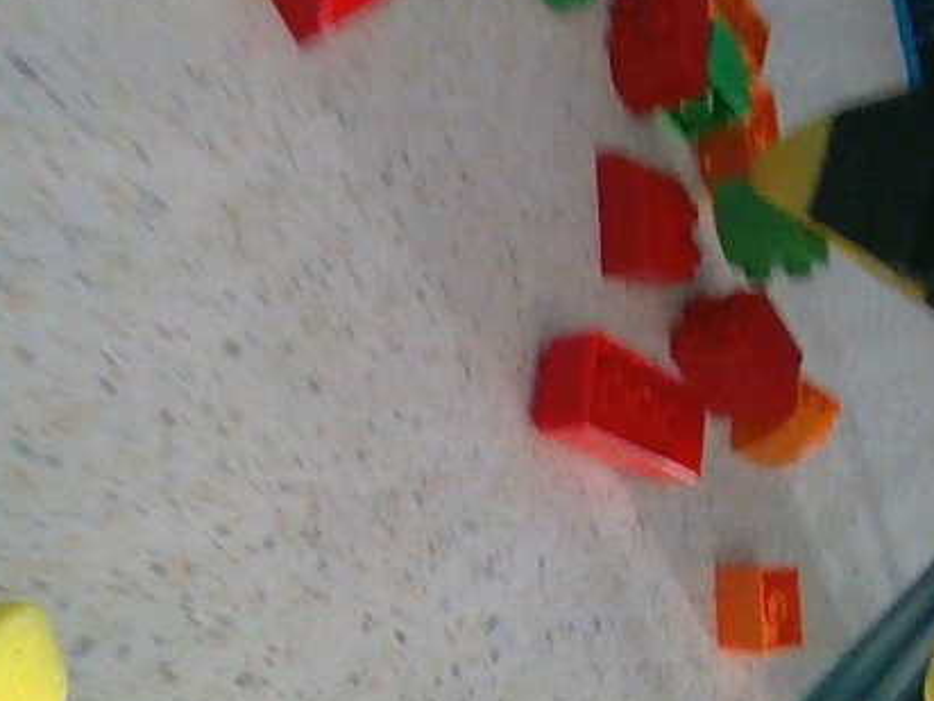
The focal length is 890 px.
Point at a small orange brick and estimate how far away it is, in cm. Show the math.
Pixel: (758, 606)
Edge pixels: (759, 566), (759, 654)
Span in the image = 654 - 566 = 88 px
Actual span: about 3.2 cm
Depth = focal length * actual span / span in the image = 890 * 3.2 / 88 = 32.4 cm
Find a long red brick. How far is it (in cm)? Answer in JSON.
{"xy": [620, 402], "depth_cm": 27.5}
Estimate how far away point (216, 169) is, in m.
0.212
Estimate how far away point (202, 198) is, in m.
0.208
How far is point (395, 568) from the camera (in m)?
0.232
